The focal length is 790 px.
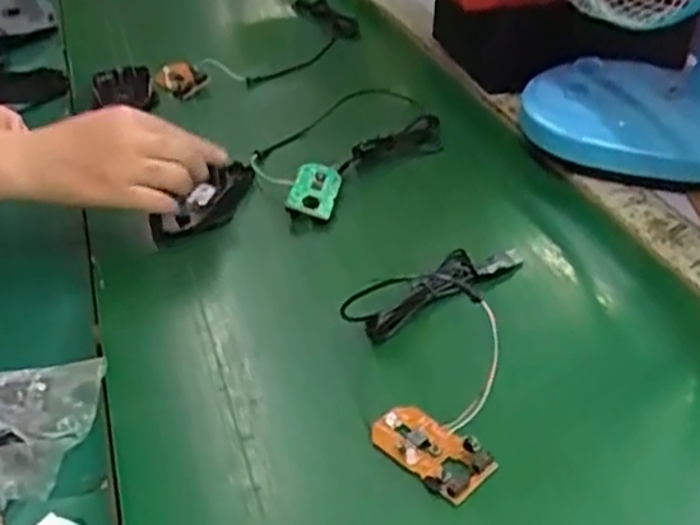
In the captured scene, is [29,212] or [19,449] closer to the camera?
[19,449]

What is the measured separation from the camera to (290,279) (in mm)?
626

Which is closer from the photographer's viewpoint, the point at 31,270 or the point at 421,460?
the point at 421,460

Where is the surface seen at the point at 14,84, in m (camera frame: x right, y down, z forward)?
(-0.356, -0.189, 0.842)

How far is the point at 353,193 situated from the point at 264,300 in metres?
0.131

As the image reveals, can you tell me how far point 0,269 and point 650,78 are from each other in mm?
581

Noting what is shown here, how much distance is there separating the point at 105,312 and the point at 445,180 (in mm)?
322

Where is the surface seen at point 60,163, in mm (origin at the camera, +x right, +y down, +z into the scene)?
(-207, -71, 565)

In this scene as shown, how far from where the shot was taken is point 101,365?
0.476m

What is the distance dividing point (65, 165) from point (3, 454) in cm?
22.3

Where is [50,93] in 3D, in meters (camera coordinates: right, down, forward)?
(-0.313, -0.176, 0.827)

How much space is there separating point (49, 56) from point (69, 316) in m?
0.406

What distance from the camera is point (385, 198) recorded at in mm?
669

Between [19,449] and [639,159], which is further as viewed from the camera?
[639,159]

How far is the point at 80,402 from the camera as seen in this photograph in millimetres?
453

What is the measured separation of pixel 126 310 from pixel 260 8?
104.3 centimetres

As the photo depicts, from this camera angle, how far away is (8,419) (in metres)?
0.441

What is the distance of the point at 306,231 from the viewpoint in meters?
0.635

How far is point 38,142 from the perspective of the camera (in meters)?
0.568

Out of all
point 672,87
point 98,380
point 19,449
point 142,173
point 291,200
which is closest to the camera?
point 19,449

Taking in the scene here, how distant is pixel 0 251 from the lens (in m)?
0.588

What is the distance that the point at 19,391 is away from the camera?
465mm

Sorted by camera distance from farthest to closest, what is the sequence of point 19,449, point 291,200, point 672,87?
point 672,87
point 291,200
point 19,449
